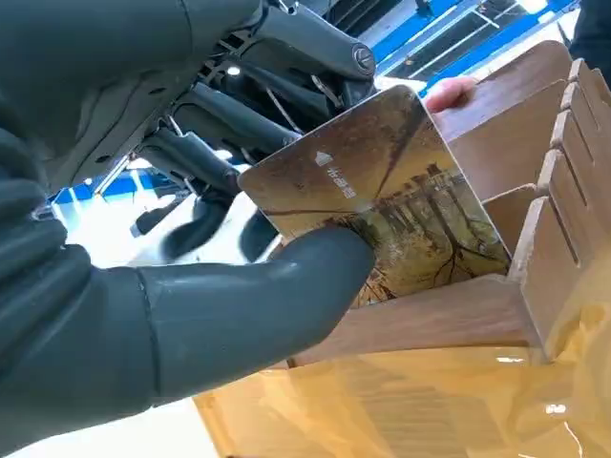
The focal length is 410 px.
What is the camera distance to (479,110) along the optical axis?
0.19 metres

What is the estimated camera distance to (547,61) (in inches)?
6.61

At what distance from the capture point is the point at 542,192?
0.09 metres

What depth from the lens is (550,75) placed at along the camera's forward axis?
16.8 centimetres

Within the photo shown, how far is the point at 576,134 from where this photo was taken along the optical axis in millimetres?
111
